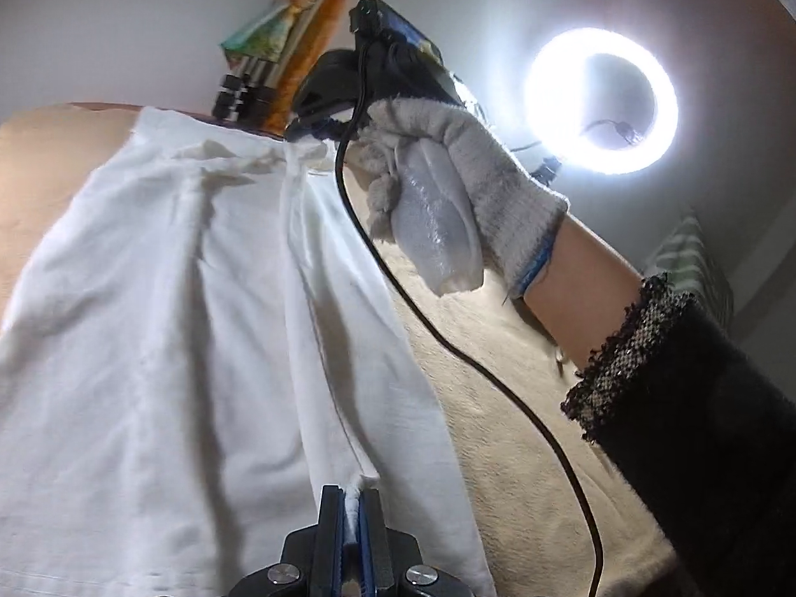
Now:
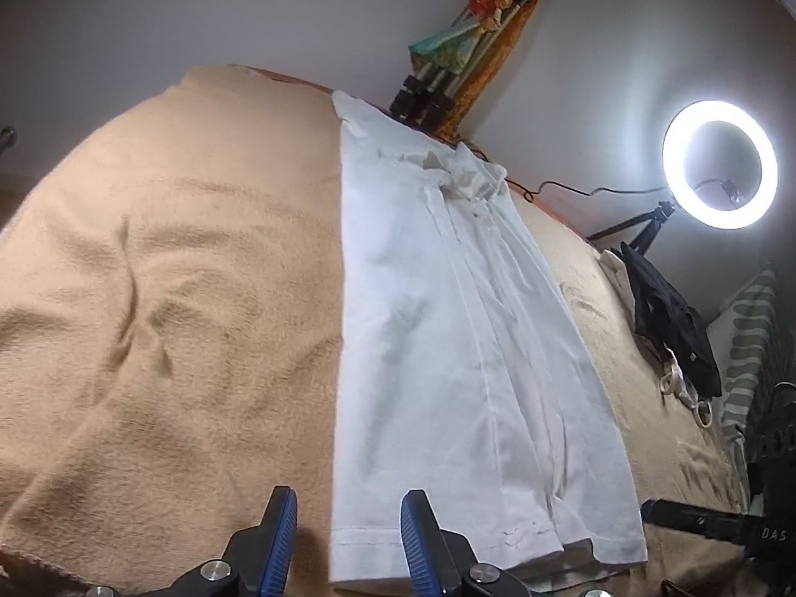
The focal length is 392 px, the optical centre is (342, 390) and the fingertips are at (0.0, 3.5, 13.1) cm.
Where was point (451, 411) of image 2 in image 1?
[80, 422]
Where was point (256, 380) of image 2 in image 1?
out of view
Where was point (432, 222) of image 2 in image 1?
[170, 210]
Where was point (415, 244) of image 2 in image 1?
[120, 238]
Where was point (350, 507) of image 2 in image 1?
out of view
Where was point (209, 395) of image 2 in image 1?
out of view
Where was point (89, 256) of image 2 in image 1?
out of view
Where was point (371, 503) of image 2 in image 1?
out of view
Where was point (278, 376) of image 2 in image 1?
out of view
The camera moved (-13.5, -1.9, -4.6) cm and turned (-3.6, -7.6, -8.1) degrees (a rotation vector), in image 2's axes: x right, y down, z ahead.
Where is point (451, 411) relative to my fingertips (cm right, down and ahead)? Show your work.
Same point in image 1: (80, 422)
Lens distortion: too large to triangulate
Estimated depth: about 18.4 cm
Right of the camera: about 5.3 cm
Down from the camera: about 1.0 cm
From the fingertips = (right, down, depth) - fingertips = (5.3, 1.0, 18.4) - (0.0, 3.5, 13.1) = (5.3, -2.5, 5.3) cm
Between the fingers? no
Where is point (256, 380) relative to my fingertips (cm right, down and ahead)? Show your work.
Same point in image 1: out of view, so can't triangulate
Estimated depth: about 15.6 cm
Right of the camera = (x - centre x) * depth / focal length = (256 - 342) * 15.6 / 392 = -3.4 cm
Down from the camera = (y - centre y) * depth / focal length = (380 - 390) * 15.6 / 392 = -0.4 cm
From the fingertips = (right, down, depth) - fingertips = (-3.4, -0.4, 15.6) - (0.0, 3.5, 13.1) = (-3.4, -3.9, 2.5) cm
Between the fingers? no
